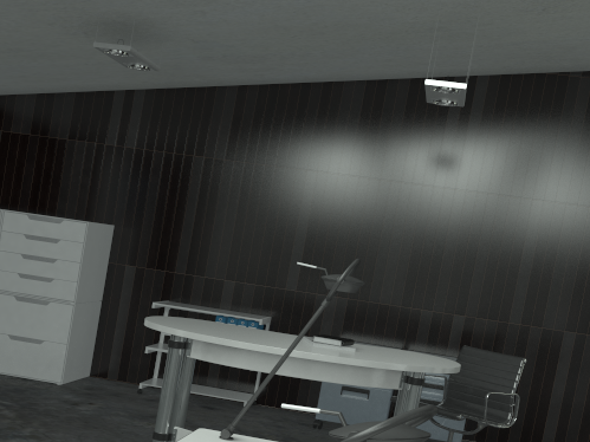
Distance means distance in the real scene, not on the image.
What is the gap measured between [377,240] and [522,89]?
1.45m

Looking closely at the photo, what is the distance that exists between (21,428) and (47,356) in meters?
1.68

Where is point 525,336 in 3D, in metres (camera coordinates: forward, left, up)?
(7.42, -1.62, -0.81)

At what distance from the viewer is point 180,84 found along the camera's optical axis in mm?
7740

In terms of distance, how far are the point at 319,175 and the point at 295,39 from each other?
1558mm

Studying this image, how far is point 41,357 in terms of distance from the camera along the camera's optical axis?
7292mm

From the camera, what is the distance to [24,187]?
314 inches

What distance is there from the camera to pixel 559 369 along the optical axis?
7383 millimetres

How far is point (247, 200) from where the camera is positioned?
7741 mm

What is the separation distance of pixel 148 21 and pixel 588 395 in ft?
13.0

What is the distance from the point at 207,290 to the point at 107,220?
3.07 feet

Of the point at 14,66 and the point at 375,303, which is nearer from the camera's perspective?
the point at 14,66

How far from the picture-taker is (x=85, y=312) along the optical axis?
7.52 metres

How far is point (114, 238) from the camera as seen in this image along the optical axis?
7.87 m

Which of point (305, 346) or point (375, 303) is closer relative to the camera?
point (305, 346)

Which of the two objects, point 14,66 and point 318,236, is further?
point 318,236

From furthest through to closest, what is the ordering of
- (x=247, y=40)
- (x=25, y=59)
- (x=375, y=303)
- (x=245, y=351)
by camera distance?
(x=375, y=303) → (x=25, y=59) → (x=247, y=40) → (x=245, y=351)

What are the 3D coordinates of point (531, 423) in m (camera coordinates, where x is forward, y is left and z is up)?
(7.40, -1.67, -1.43)

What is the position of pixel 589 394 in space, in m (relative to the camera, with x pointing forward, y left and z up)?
(7.35, -2.06, -1.21)

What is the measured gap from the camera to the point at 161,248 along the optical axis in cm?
781

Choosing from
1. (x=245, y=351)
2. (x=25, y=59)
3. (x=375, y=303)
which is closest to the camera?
(x=245, y=351)

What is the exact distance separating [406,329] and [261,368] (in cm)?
289

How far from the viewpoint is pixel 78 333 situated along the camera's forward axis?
24.4ft
